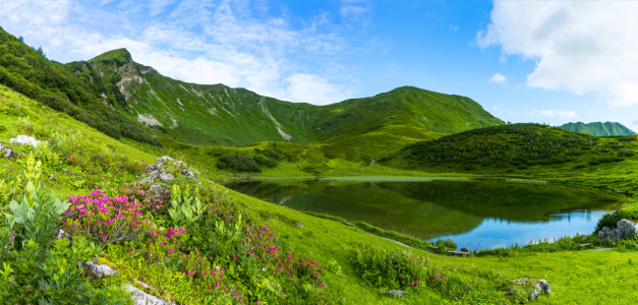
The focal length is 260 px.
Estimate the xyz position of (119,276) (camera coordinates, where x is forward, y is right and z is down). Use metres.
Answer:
(5.94, -4.61, 2.86)

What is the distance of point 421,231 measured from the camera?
43.1m

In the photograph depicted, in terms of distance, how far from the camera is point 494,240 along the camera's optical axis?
127 feet

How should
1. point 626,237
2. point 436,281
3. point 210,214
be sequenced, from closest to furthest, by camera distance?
point 210,214, point 436,281, point 626,237

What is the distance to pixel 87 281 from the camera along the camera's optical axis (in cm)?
535

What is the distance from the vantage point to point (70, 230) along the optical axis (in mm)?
6668

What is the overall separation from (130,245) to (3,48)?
11246cm

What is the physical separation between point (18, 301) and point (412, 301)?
43.9 feet

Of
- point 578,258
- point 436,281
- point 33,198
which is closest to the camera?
point 33,198

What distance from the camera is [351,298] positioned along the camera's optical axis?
1162 centimetres

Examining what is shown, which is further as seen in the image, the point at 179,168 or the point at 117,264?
the point at 179,168

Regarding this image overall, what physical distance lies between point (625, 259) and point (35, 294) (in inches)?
1341

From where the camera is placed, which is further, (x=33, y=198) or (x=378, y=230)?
(x=378, y=230)

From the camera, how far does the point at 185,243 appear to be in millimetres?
8883

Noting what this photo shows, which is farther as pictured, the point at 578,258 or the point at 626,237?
the point at 626,237

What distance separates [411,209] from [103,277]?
60.7 m

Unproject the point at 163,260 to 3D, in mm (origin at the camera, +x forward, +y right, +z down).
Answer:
(7469, -4528, 3152)

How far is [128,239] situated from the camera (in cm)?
766

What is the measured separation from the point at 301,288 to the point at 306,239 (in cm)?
865

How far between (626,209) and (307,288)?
165 feet

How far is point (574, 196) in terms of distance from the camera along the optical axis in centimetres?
7225

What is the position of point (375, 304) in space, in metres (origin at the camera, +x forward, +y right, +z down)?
(11.49, 2.55, 6.81)

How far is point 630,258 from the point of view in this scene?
19.9 m
